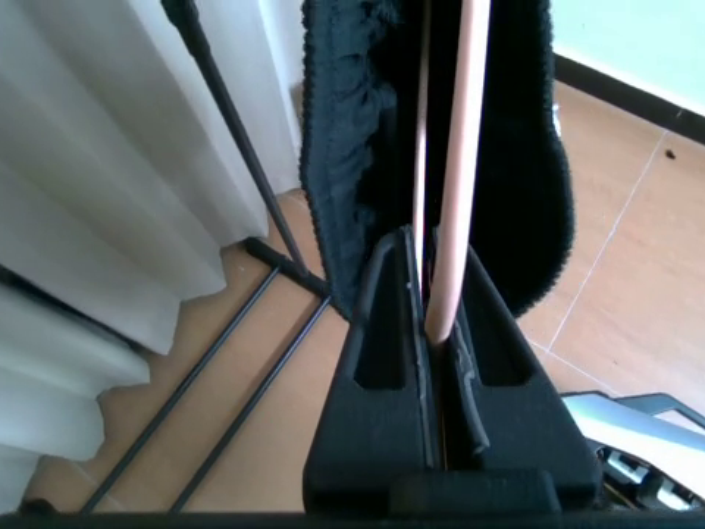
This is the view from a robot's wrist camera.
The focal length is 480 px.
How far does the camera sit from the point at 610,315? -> 1143 millimetres
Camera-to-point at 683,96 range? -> 1279 millimetres
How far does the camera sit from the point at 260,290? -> 1250 millimetres
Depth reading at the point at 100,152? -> 769 millimetres
